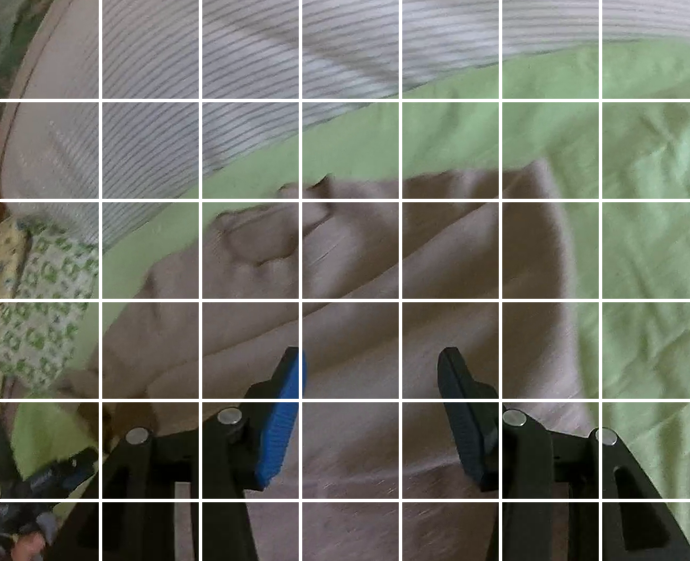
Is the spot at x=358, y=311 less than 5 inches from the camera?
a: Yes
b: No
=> b
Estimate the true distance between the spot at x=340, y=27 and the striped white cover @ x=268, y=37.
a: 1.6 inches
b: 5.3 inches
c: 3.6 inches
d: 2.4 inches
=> d
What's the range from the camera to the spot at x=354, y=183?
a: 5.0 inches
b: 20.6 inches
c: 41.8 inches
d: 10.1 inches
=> d
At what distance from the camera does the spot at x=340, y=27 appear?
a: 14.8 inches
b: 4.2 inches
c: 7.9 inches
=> c
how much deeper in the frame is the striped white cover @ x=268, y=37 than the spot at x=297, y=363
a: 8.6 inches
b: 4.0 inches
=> b
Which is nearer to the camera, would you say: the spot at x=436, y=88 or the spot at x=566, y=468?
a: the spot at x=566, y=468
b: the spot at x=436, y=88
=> a
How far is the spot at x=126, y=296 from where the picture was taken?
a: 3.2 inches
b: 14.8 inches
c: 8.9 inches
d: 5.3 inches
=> b
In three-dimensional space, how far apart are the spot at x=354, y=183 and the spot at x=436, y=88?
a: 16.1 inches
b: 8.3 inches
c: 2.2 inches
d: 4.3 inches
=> d
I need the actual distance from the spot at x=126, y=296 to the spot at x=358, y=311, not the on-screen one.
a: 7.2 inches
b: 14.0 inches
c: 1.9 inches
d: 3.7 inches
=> b
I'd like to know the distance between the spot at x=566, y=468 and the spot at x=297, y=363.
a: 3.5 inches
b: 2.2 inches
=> a
